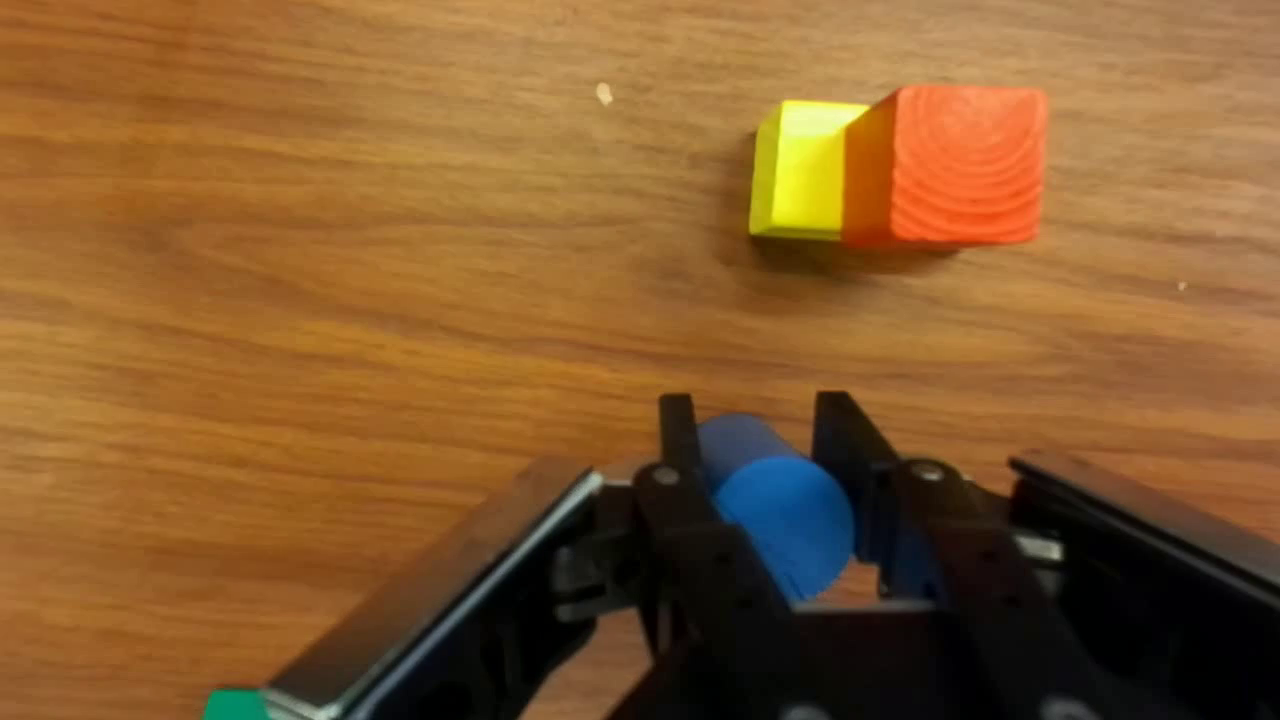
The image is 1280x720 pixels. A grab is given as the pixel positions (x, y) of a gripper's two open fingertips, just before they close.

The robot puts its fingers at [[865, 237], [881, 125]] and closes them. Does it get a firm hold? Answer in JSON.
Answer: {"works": false, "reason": "too_narrow"}

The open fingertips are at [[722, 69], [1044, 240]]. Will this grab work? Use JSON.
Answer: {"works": true}

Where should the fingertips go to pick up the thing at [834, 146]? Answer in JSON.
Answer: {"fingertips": [[856, 295], [891, 63]]}

